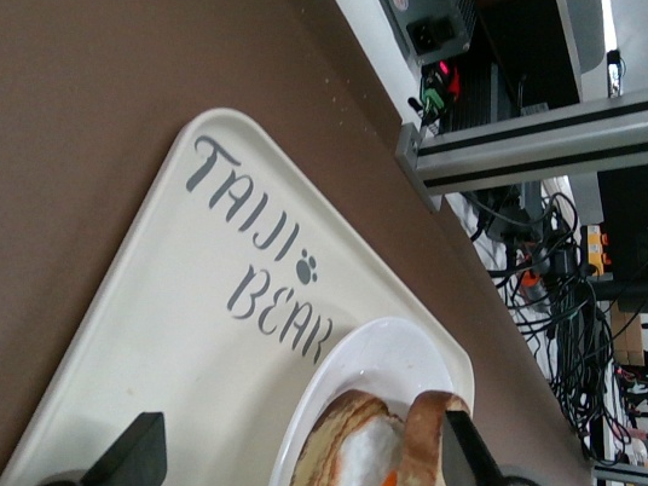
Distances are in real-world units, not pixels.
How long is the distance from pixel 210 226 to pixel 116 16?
0.304 ft

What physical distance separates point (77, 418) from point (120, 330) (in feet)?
0.105

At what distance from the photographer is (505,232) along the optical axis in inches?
23.72

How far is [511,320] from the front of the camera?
64.8 centimetres

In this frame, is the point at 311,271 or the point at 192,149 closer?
the point at 192,149

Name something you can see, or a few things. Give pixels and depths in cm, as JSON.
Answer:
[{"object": "plate", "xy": [389, 357], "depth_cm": 28.9}, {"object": "top slice", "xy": [424, 446], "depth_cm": 22.8}]

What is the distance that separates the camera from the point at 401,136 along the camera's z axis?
1.301 ft

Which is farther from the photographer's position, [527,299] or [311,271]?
[527,299]

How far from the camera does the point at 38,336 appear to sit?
0.152 meters

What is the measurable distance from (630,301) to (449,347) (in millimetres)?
715

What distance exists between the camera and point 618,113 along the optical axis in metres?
0.321

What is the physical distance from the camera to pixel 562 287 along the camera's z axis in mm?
758

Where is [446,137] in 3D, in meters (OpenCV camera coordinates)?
(0.105, -0.090, 0.397)

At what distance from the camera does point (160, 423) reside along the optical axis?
0.147 m

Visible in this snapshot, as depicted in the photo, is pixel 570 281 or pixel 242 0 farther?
pixel 570 281

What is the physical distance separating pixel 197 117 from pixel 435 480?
197mm

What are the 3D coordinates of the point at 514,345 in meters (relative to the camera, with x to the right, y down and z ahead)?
(0.267, 0.143, 0.649)

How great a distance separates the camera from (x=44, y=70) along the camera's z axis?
162 mm
